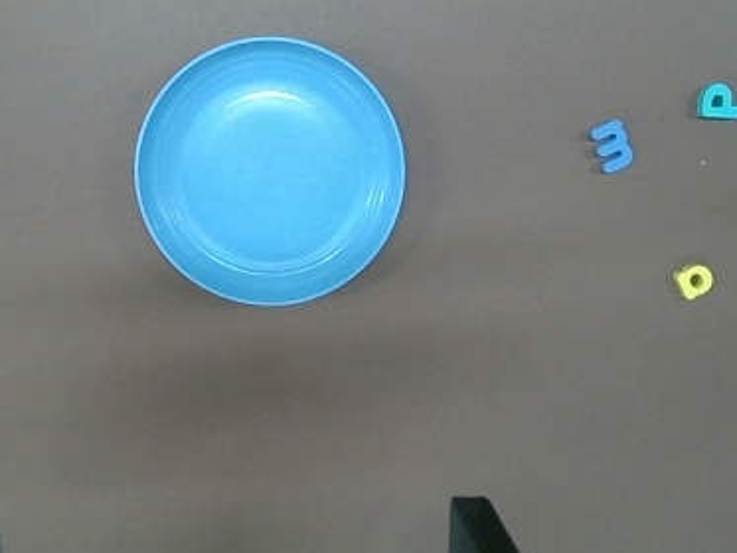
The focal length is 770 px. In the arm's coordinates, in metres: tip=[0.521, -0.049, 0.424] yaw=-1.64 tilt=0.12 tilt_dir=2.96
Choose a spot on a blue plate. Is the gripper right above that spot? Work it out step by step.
Blue plate: pixel (271, 153)
Going straight down, the gripper lands at: (268, 191)
Offset right in the picture: about 0.003 m
Offset up in the picture: about 0.028 m
Picture right, in the arm's axes = (cos(yaw), sin(yaw)) = (cos(-1.64), sin(-1.64)) = (-0.069, -0.998)
Picture up, in the arm's axes = (-sin(yaw), cos(yaw)) = (0.998, -0.069)
Move = offset right * picture right + offset up * picture up = 0.003 * (-0.069, -0.998) + 0.028 * (0.998, -0.069) = (0.028, -0.005) m
New position = tip + move = (0.521, -0.049) + (0.028, -0.005) = (0.549, -0.054) m
Length of the move = sqrt(0.028^2 + (-0.005)^2) = 0.028 m
Lined up (within 0.02 m)? 0.028 >= 0.02, so no
